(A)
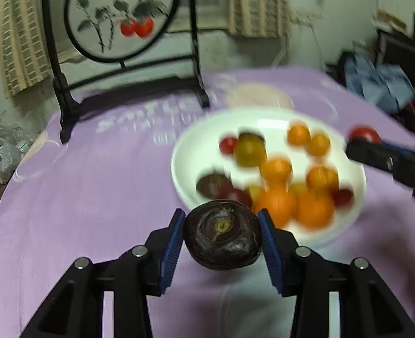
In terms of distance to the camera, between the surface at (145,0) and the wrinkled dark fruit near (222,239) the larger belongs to the surface at (145,0).
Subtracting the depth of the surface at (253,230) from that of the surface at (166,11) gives 194 millimeters.
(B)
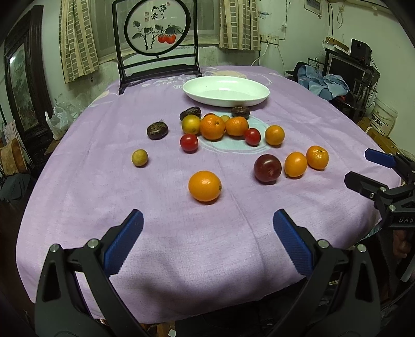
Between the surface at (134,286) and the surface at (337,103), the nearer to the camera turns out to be the surface at (134,286).
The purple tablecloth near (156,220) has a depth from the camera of 170 millimeters.
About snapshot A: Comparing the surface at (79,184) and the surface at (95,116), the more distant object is the surface at (95,116).
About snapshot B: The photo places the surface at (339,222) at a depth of 144 millimeters.
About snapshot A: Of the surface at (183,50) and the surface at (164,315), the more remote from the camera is the surface at (183,50).
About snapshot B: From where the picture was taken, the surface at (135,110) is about 391 millimeters away.
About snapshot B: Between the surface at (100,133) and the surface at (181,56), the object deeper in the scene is the surface at (181,56).
